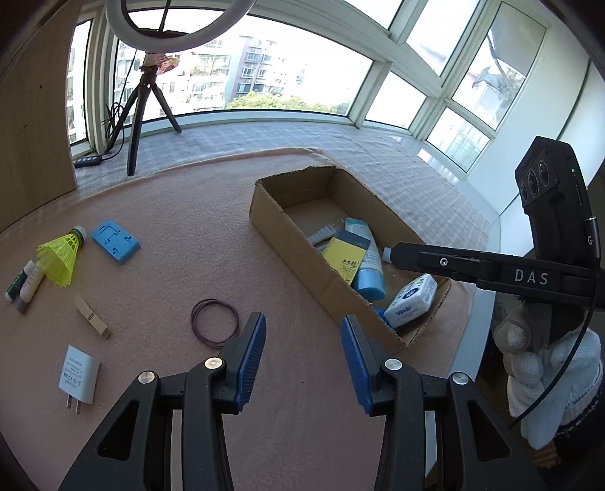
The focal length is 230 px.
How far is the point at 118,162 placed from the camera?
1.015 ft

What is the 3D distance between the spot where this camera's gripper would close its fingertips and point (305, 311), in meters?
0.130

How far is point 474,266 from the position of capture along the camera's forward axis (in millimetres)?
100

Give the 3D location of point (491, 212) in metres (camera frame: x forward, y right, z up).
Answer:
(0.956, 1.029, 0.247)

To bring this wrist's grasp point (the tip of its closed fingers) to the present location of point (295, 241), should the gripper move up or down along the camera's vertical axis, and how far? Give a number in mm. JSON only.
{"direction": "up", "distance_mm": 52}

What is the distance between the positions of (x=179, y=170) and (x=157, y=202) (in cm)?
8.8

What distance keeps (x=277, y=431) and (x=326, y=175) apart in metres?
0.361

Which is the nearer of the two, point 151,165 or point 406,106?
point 151,165

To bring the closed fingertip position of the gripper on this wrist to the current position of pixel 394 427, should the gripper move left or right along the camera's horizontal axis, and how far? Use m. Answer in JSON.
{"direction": "right", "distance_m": 0.025}

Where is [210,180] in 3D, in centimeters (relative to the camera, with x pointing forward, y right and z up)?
(34.6, -15.3, 12.7)

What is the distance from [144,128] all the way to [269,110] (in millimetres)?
374

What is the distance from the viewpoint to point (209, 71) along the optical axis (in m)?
0.398

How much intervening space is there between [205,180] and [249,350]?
0.334 meters

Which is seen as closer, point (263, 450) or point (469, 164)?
point (263, 450)

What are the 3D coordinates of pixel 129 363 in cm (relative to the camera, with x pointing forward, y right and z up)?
(15.6, -16.4, -10.0)

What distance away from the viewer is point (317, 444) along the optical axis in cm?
16.8

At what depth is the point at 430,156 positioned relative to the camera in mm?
1071

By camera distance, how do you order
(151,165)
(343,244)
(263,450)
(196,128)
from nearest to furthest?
1. (263,450)
2. (343,244)
3. (151,165)
4. (196,128)

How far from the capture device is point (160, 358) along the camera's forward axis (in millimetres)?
174

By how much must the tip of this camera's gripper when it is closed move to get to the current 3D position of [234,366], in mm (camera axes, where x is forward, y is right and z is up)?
(-54, -26, -5)

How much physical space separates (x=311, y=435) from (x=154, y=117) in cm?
65.4

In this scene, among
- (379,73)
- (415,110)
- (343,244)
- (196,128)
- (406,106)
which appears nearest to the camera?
(343,244)

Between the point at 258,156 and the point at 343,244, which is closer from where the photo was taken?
the point at 343,244

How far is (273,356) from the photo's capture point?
0.215m

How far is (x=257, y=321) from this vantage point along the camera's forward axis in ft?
0.352

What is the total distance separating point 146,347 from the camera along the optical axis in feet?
0.569

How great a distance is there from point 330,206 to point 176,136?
0.375 m
